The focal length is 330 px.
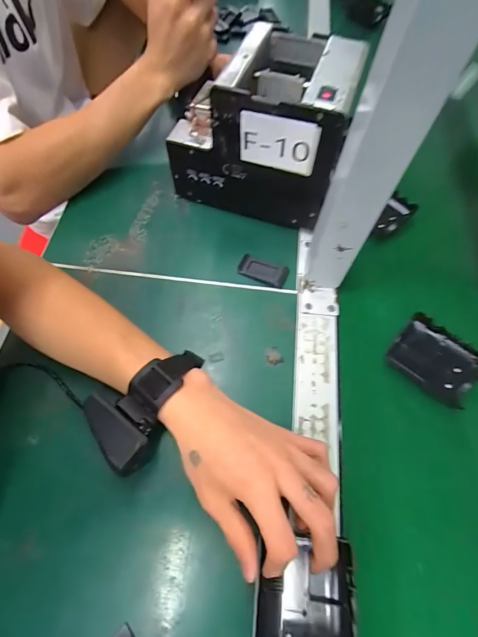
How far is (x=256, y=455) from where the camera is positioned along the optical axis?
240 millimetres

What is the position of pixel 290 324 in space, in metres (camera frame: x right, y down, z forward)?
(0.055, 0.006, 0.351)

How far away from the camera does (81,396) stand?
0.966ft

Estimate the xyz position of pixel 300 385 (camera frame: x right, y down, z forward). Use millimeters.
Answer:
(61, 66, 324)

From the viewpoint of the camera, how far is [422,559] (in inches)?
16.16

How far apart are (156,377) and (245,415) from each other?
81mm

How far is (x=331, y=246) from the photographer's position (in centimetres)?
30.6

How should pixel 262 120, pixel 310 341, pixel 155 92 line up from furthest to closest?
pixel 155 92, pixel 310 341, pixel 262 120

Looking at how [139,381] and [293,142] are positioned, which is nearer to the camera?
[139,381]

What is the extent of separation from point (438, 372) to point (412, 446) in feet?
0.57

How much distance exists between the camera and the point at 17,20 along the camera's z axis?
1.346 ft

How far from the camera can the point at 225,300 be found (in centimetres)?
36.3

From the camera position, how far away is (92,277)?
14.55 inches

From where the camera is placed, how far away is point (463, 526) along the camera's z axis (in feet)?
1.34

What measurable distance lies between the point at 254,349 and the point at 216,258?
119 millimetres

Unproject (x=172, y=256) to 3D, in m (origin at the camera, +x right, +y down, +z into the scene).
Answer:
(-0.077, -0.072, 0.383)

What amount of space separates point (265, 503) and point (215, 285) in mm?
225

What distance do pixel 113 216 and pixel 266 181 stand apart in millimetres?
197

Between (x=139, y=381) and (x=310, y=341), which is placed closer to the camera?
(x=139, y=381)

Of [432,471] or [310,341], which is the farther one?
[432,471]

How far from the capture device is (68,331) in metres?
0.27

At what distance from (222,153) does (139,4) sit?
554mm

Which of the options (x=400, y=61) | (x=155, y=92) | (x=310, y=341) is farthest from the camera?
(x=155, y=92)
